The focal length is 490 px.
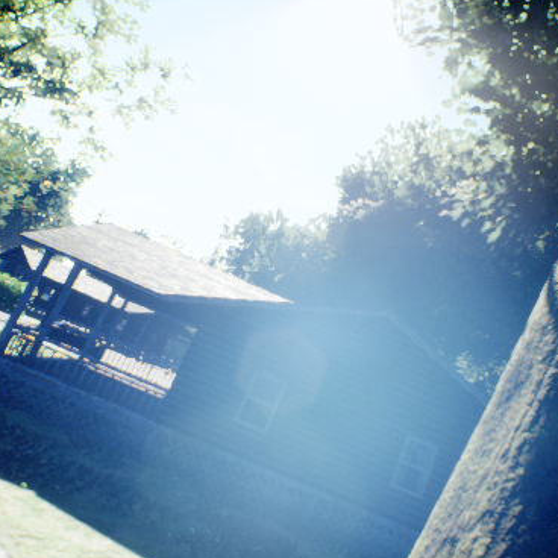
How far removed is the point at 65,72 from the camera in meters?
24.2

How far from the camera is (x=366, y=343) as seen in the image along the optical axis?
14.9 metres

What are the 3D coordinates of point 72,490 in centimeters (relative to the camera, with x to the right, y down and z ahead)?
(-399, 412, 956)

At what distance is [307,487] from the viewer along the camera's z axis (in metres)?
13.9

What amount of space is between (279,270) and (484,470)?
25.4m

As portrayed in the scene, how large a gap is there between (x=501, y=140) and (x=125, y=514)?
1482 cm

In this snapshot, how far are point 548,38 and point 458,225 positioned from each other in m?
7.44

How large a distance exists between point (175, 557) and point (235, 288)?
10775 millimetres

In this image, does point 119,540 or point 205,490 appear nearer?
point 119,540

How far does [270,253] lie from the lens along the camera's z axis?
30051mm

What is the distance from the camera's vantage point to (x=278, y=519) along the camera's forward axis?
13.5 metres

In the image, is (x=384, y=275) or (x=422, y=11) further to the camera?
(x=384, y=275)

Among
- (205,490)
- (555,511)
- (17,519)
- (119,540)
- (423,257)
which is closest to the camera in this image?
(555,511)

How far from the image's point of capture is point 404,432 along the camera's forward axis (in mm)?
14491

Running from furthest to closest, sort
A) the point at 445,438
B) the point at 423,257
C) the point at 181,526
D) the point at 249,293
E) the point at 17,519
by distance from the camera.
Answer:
the point at 423,257, the point at 249,293, the point at 445,438, the point at 181,526, the point at 17,519

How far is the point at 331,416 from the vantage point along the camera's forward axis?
14436mm

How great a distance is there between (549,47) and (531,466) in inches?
549

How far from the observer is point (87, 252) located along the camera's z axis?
49.4 feet

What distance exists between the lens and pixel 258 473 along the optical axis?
14.1m

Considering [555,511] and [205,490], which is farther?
[205,490]

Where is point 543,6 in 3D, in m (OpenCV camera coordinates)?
(7.82, -8.00, 14.04)

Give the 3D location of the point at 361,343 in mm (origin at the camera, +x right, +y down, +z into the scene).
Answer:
(2593, 2021, 14903)

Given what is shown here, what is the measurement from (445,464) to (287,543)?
224 inches
